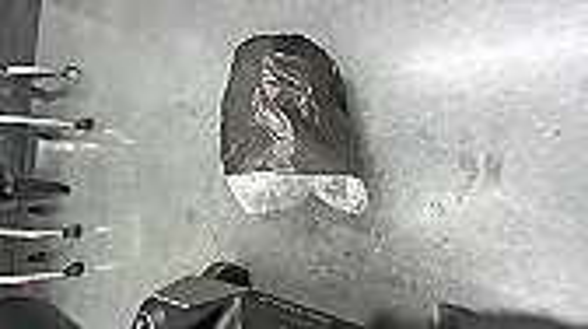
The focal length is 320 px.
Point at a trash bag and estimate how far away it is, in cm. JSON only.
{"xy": [288, 145], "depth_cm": 55.4}
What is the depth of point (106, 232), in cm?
134.6
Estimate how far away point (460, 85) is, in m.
0.58
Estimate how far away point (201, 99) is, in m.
1.03
